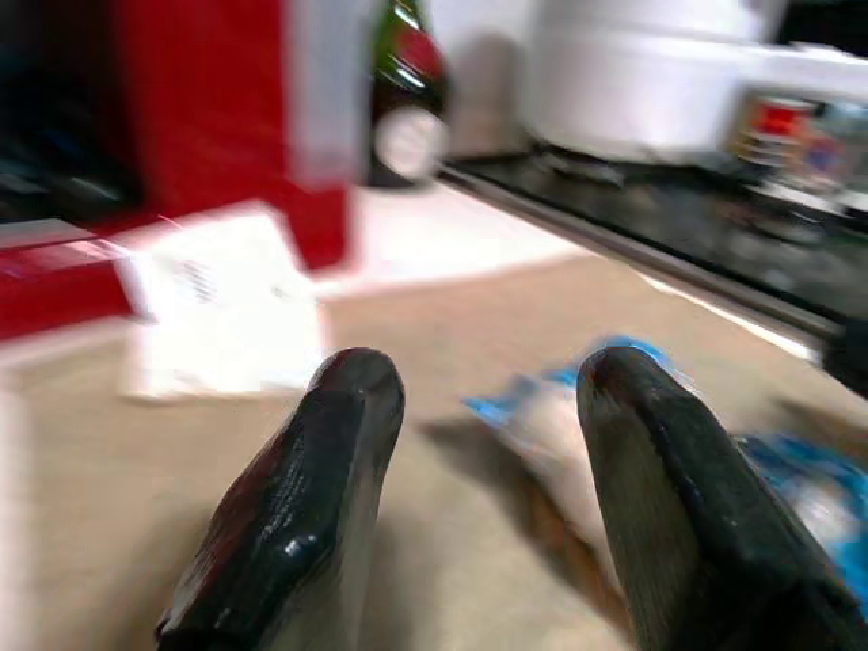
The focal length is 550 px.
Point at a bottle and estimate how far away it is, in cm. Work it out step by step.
Position in the image: (408, 84)
Endpoints: (372, 92), (445, 95)
Apparent size = √((445 − 372)² + (95 − 92)²) = 73 px
True size ≈ 6.2 cm
Distance = focal length × true size / apparent size = 550 × 6.2 / 73 = 46.7 cm
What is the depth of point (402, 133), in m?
0.45
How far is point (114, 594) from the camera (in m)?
0.14
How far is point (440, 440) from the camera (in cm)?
20.2
